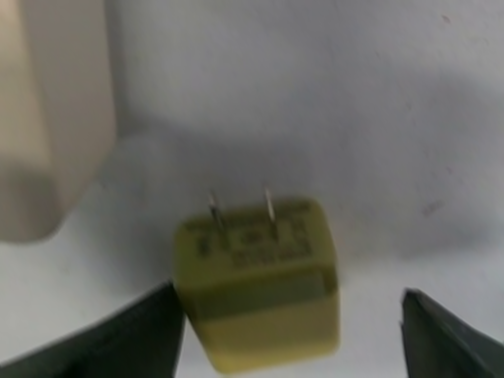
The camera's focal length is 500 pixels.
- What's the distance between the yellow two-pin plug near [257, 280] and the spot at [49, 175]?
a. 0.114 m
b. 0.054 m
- b
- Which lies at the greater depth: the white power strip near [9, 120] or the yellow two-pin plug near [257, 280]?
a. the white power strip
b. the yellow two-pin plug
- b
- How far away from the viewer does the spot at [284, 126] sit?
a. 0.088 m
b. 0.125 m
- b
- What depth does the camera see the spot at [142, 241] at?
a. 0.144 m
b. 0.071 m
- a
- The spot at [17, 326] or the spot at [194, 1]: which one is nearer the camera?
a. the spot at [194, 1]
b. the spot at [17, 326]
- a
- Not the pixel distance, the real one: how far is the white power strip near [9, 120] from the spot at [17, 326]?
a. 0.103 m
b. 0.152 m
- a
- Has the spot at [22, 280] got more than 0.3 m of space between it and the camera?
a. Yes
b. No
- b
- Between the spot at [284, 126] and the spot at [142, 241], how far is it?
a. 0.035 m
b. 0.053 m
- b
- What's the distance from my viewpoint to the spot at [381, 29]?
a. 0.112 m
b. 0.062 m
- a
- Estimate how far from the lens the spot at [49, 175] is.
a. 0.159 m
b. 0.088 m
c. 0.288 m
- b
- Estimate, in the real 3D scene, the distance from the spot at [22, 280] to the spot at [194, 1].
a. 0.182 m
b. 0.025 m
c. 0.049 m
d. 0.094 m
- d
